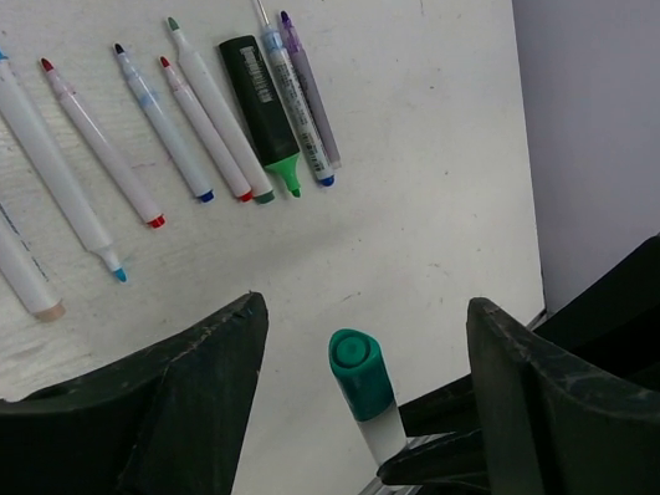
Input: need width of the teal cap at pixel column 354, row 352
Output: 1.3 centimetres.
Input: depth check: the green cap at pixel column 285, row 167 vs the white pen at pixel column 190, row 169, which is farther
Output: The green cap.
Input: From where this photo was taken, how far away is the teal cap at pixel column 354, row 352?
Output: 12.5 centimetres.
